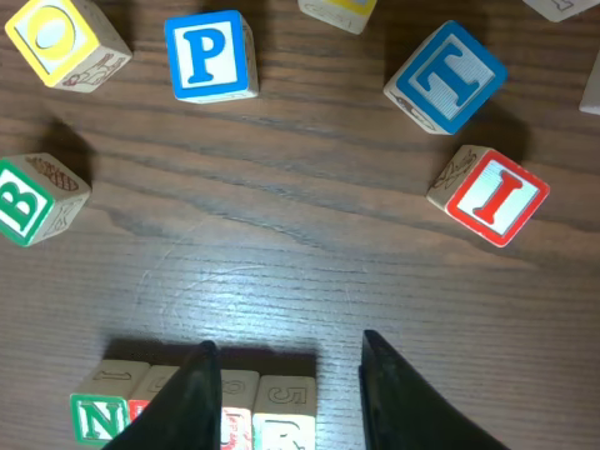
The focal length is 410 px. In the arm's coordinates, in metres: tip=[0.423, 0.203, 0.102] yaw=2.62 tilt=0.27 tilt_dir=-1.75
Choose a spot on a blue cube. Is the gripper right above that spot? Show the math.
Blue cube: at (209, 38)
Where the gripper would land: (300, 256)
Offset right in the picture ≈ -0.035 m
Offset up in the picture ≈ 0.093 m
Picture right, in the arm's axes = (cos(yaw), sin(yaw)) = (cos(2.62), sin(2.62)) = (-0.867, 0.498)
Picture up, in the arm's axes = (-sin(yaw), cos(yaw)) = (-0.498, -0.867)
Move = offset right · picture right + offset up · picture up = -0.035 · (-0.867, 0.498) + 0.093 · (-0.498, -0.867) = (-0.016, -0.098) m
Goal = tip + move = (0.423, 0.203) + (-0.016, -0.098) = (0.407, 0.105) m
Distance to move = √((-0.016)² + (-0.098)²) = 0.099 m
Lined up (within 0.02 m)? 0.099 ≥ 0.02, so no
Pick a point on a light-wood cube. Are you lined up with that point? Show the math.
Light-wood cube: at (284, 420)
Where the gripper would land: (300, 256)
Offset right in the picture ≈ -0.005 m
Offset up in the picture ≈ -0.072 m
Picture right, in the arm's axes = (cos(yaw), sin(yaw)) = (cos(2.62), sin(2.62)) = (-0.867, 0.498)
Picture up, in the arm's axes = (-sin(yaw), cos(yaw)) = (-0.498, -0.867)
Move = offset right · picture right + offset up · picture up = -0.005 · (-0.867, 0.498) + (-0.072) · (-0.498, -0.867) = (0.040, 0.060) m
Goal = tip + move = (0.423, 0.203) + (0.040, 0.060) = (0.463, 0.263) m
Distance to move = √(0.040² + 0.060²) = 0.072 m
Lined up (within 0.02 m)? 0.072 ≥ 0.02, so no
